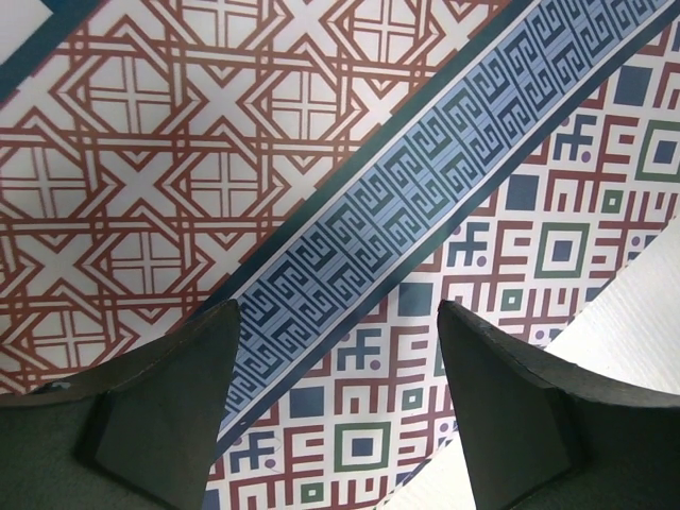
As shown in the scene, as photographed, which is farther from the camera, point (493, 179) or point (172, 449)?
point (493, 179)

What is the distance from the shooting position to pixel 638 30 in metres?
0.161

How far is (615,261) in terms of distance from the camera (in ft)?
0.629

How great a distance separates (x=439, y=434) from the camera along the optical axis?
0.194 metres

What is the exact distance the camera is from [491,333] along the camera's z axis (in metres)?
0.109

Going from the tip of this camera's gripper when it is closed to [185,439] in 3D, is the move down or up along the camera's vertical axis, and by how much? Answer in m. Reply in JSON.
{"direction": "down", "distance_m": 0.025}

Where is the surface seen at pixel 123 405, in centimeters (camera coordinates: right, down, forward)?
(-3.8, 2.5, 7.2)

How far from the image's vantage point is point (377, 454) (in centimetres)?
18.8

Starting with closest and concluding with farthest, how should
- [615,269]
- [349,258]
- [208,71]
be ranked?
[208,71] → [349,258] → [615,269]

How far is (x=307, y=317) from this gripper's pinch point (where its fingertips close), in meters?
0.018

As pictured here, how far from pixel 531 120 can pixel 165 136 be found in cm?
13.5

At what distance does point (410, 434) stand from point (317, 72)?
15.5 centimetres

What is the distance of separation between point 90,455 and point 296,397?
0.113 meters

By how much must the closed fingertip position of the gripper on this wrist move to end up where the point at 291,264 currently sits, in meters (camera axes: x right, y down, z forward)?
(-0.017, -0.016, 0.005)

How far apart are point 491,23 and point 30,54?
148 mm

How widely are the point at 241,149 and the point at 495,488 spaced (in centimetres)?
12.2

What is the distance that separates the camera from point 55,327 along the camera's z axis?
0.459 ft

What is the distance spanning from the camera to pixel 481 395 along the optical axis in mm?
104

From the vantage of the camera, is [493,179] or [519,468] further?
[493,179]

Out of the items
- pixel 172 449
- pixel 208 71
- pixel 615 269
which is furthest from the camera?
pixel 615 269

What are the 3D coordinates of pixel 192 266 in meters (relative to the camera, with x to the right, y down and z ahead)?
(-0.052, 0.002, 0.146)

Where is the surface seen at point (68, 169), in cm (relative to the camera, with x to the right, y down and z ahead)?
(-8.5, -2.8, 12.7)

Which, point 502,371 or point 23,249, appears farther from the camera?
point 23,249

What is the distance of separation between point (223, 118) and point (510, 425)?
12.0cm

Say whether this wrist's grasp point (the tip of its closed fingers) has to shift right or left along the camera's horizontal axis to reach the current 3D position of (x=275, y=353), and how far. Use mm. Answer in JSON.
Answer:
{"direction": "left", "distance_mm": 24}

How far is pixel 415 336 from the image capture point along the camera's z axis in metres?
0.175

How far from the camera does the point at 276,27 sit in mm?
131
